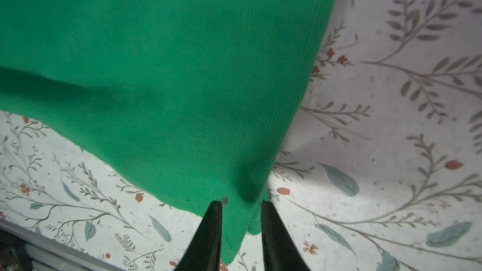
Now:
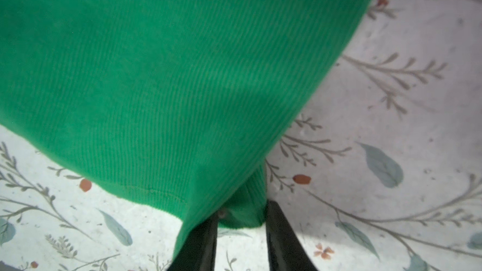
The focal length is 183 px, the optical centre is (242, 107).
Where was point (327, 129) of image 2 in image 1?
[294, 154]
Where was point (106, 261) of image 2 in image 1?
[155, 254]
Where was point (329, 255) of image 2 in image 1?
[315, 251]
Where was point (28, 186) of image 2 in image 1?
[104, 199]
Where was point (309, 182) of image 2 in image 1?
[289, 193]
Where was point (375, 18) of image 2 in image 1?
[313, 80]
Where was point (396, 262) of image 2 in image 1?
[371, 258]
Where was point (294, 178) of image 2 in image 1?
[277, 190]
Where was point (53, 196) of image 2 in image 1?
[119, 206]
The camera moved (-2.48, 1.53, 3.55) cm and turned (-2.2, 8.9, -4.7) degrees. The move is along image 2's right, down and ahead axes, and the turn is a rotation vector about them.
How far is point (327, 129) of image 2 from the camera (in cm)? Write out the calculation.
Same point in image 1: (294, 154)
Lens distortion: small
With the camera's turn undone = (294, 154) rotated by (2.2, -8.9, 4.7) degrees = (261, 148)
Disparity in x = 261 - 327 = -66 px
Pixels from centre = 261 - 242 = 19 px
Depth = (focal length * move right - pixels from centre * move ahead) / disparity = (183 * (-2.48) - 19 * 3.55) / (-66) = (-453.84 - 67.45) / (-66) = -521.29 / (-66) = 7.9 cm
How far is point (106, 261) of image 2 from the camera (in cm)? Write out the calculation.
Same point in image 1: (155, 254)
Lens distortion: small, but non-square pixels can throw off triangulation
Depth by eye ~ 12.8 cm
